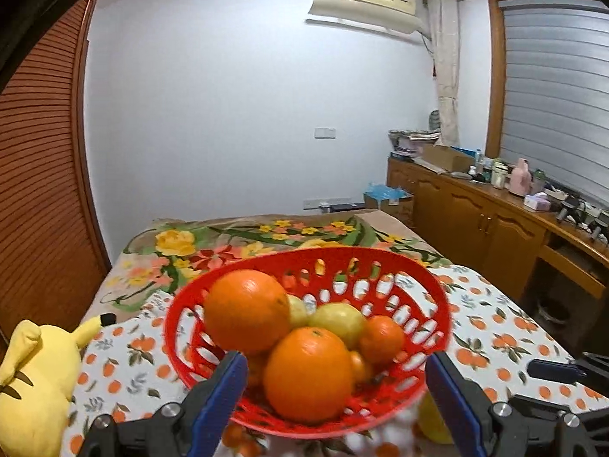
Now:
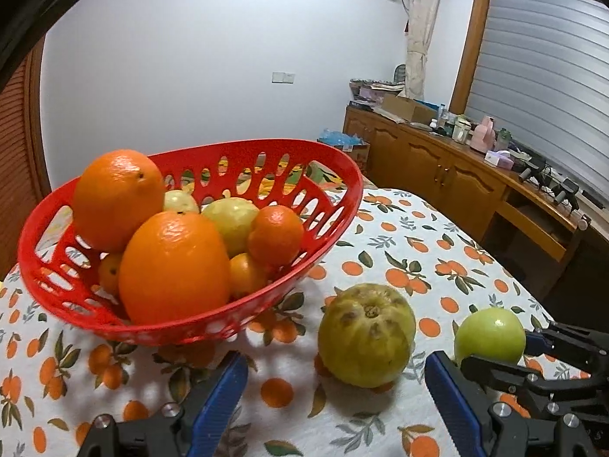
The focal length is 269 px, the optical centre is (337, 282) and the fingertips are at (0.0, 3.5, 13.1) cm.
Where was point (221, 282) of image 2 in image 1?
[350, 384]
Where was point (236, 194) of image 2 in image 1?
[335, 295]
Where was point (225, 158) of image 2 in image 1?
[320, 261]
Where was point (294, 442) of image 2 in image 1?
out of view
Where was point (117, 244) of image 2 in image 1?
[257, 352]
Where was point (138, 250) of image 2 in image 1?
[287, 365]
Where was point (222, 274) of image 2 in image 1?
[350, 377]
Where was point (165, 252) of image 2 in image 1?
[312, 367]
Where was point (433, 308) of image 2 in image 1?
[492, 379]
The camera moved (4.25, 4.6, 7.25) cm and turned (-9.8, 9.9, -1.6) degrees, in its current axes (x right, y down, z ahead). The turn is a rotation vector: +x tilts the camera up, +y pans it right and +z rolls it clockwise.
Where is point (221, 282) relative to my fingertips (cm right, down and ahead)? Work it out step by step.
Same point in image 1: (350, 384)
Lens distortion: too large to triangulate
Depth ≈ 15.3 cm
Right of the camera ≈ -7.1 cm
Down from the camera ≈ 0.0 cm
From the fingertips = (right, down, depth) − fingertips = (-7.1, 0.0, 15.3) − (0.0, 3.5, 13.1) = (-7.1, -3.5, 2.2) cm
If I closed now, would that point be between the fingertips? no
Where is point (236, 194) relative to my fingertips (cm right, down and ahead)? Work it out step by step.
Same point in image 1: (335, 295)
Lens distortion: too large to triangulate
Depth ≈ 24.9 cm
Right of the camera ≈ -10.3 cm
Down from the camera ≈ -9.0 cm
From the fingertips = (right, down, depth) − fingertips = (-10.3, -9.0, 24.9) − (0.0, 3.5, 13.1) = (-10.3, -12.5, 11.8) cm
If I closed now, would that point be between the fingertips? no
